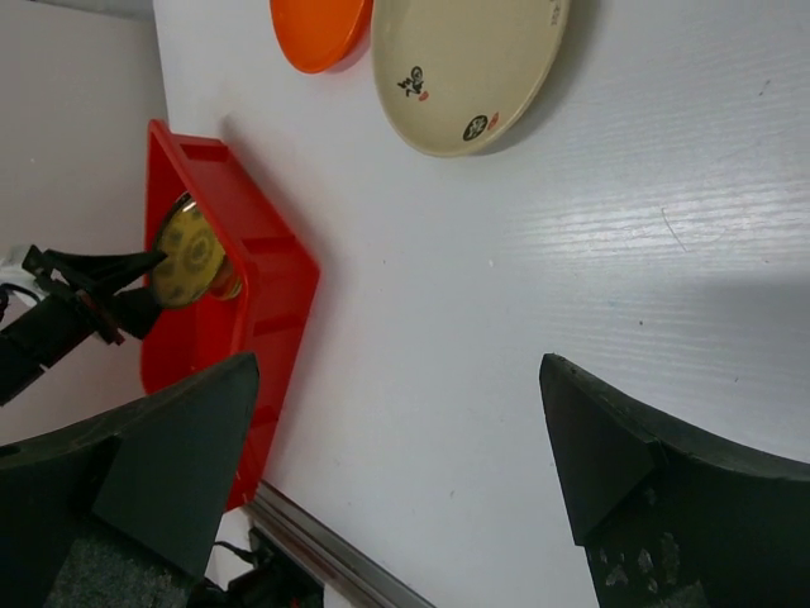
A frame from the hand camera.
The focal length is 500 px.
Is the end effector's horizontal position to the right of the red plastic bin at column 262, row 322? yes
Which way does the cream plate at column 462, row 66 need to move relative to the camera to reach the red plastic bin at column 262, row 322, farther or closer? farther
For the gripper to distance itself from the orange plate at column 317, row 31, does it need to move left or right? right
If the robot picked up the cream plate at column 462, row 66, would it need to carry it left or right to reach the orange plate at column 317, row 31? left
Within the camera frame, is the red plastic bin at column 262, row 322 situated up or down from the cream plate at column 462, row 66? down
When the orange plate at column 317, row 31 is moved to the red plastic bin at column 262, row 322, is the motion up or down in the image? down
